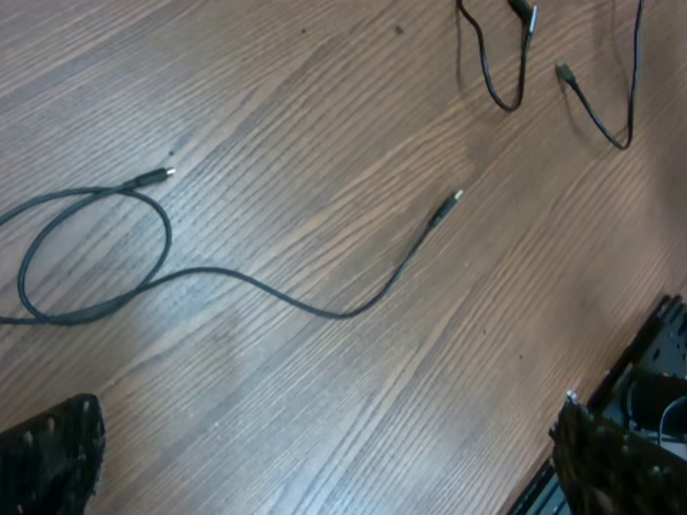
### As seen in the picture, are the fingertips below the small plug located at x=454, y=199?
Yes

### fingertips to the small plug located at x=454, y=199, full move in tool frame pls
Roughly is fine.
12 cm to the right, 9 cm down, 39 cm forward

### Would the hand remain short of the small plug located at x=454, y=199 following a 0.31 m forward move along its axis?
Yes

